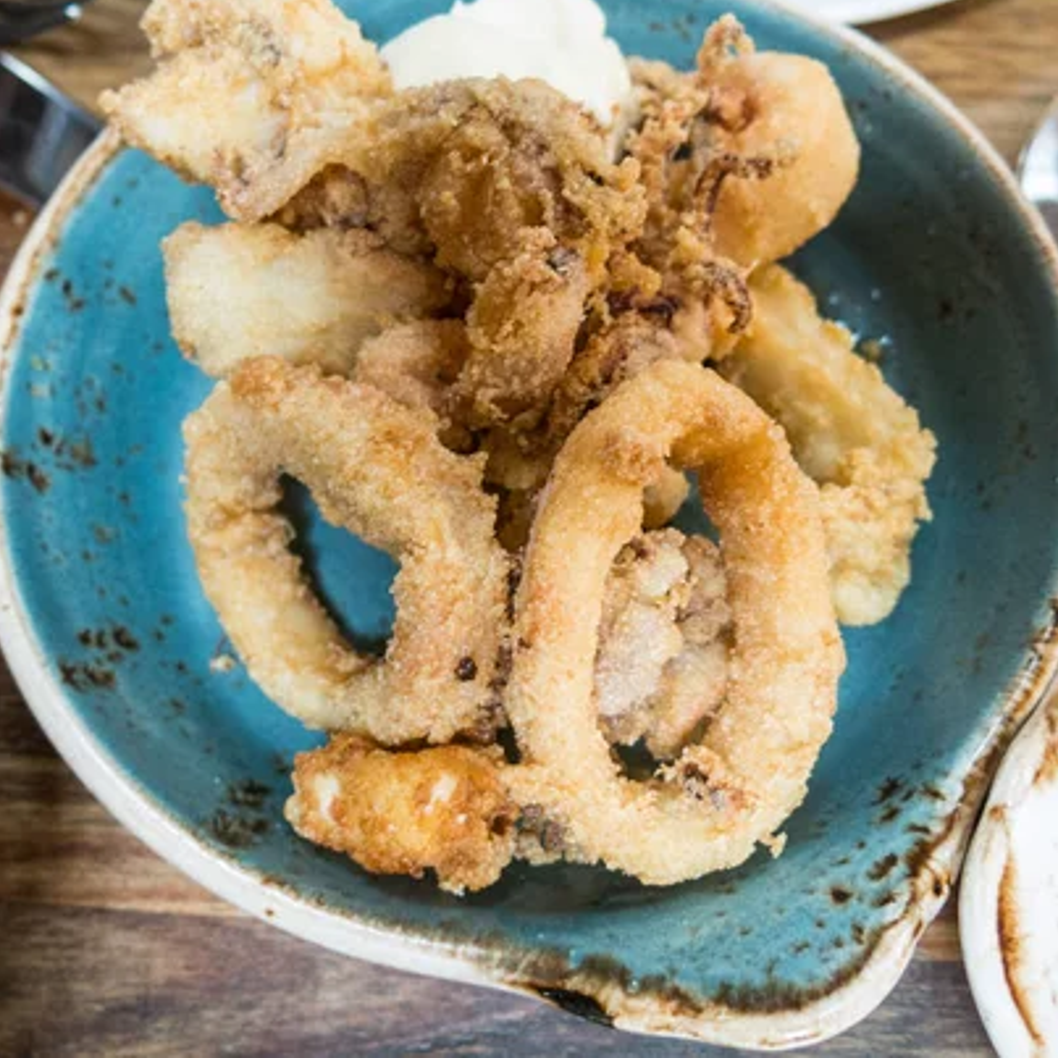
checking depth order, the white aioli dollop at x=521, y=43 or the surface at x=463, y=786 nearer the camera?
The surface at x=463, y=786
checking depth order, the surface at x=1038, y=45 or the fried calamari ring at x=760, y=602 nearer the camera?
The fried calamari ring at x=760, y=602
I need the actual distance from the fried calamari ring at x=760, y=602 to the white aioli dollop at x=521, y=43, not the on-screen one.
Around 11.4 cm
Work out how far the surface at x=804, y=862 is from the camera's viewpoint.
Around 29.2 cm
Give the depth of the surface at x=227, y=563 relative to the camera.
Around 31.0 cm
